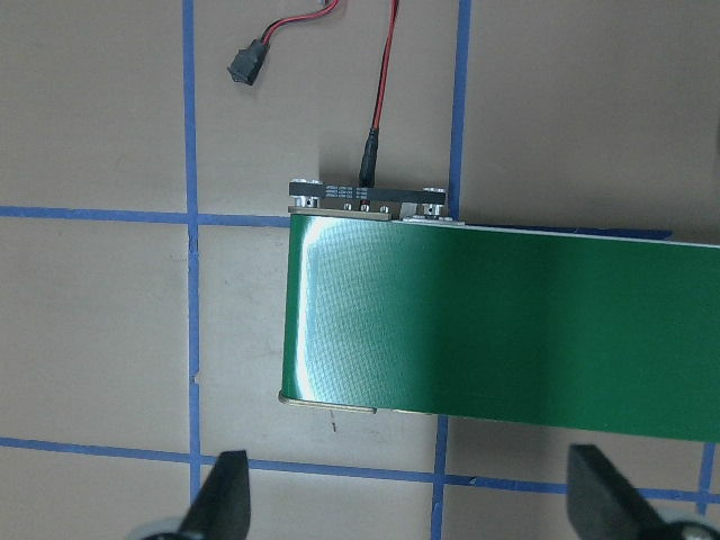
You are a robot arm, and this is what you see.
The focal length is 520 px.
> What is the distance between the camera and pixel [413, 295] (centimetres)? No need to be exact. Reply in plain English.
From the lens, pixel [413, 295] is about 40 cm away.
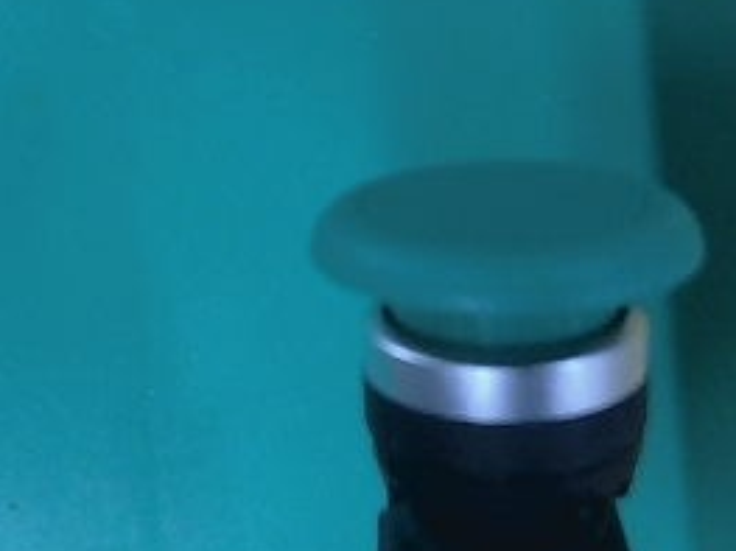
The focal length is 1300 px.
> What is the distance between the camera and pixel [569, 465] (centimetres)? No need to be exact. Reply in plain English.
From the lens, pixel [569, 465] is about 13 cm away.
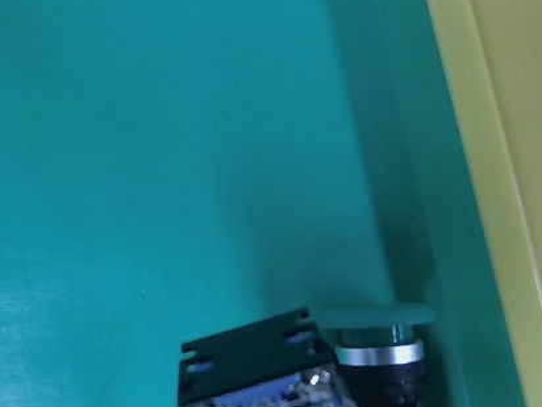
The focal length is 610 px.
> What is the distance between the camera and pixel [383, 215] (centimetres)? No need to be exact. Reply in plain English.
From the lens, pixel [383, 215] is about 23 cm away.
